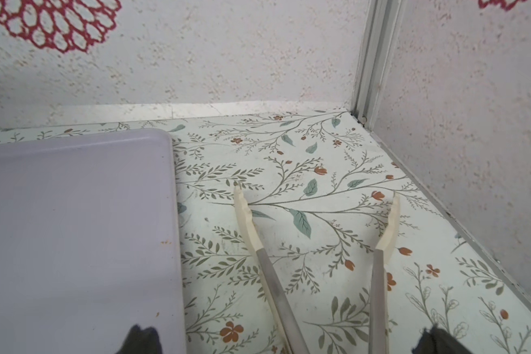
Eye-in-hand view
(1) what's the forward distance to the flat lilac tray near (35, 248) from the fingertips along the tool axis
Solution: Approximately 0.120 meters
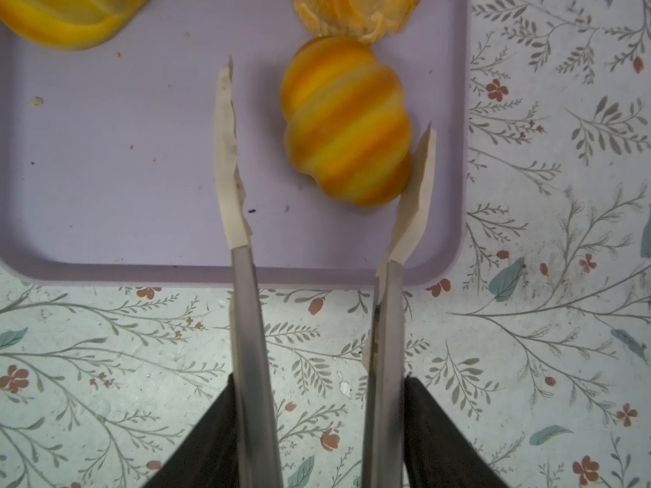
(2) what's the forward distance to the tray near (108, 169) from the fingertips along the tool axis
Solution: Approximately 0.100 meters
